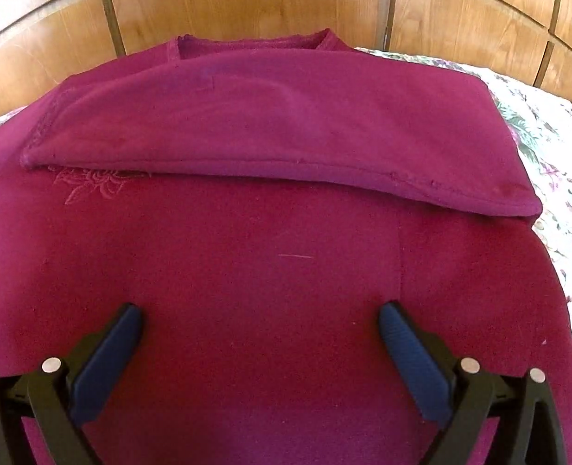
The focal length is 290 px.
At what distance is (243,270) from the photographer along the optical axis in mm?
109

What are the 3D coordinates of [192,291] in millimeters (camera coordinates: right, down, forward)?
(-35, 23, 103)

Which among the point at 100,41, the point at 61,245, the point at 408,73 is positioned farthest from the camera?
the point at 100,41

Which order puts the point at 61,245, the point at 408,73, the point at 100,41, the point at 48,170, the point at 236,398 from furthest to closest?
1. the point at 100,41
2. the point at 408,73
3. the point at 48,170
4. the point at 61,245
5. the point at 236,398

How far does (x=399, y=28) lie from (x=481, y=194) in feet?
1.10

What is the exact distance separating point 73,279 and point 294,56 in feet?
0.60

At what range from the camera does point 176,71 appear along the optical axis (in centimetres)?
15.8

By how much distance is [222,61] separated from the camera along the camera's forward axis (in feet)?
0.52

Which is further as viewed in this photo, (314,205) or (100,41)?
(100,41)

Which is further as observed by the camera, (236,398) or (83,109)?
(83,109)

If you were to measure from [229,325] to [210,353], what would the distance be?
0.01 metres

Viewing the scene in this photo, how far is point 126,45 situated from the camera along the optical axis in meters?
0.29

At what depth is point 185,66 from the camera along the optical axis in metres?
0.16

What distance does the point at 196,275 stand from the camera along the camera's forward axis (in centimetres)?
10.6

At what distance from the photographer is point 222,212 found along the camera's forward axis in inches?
4.80

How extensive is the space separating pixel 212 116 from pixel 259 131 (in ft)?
0.10

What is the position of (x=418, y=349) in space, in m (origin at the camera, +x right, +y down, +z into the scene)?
(0.042, 0.036, 0.077)

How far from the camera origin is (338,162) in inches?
5.06

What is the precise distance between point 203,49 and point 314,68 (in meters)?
0.13

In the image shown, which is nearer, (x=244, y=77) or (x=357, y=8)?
(x=244, y=77)

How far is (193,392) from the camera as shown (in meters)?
0.08

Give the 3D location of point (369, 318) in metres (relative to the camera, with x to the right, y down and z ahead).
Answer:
(0.032, 0.032, 0.102)

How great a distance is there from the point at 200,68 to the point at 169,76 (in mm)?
22
